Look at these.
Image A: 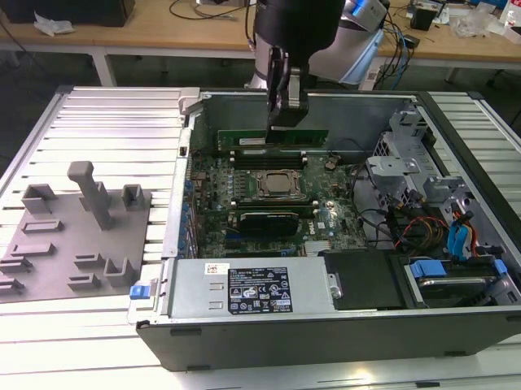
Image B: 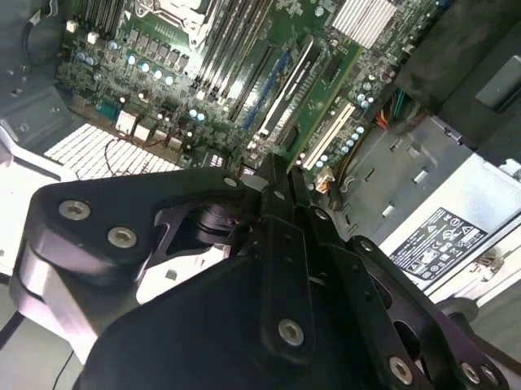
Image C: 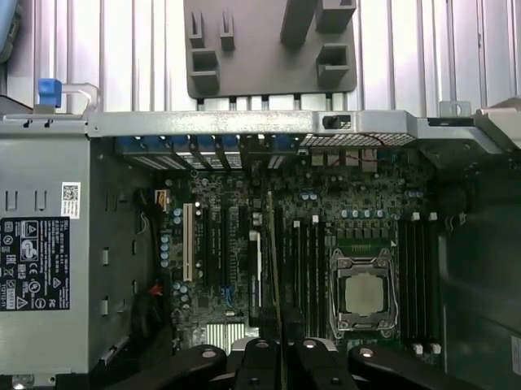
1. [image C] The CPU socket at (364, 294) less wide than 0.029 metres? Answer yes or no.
No
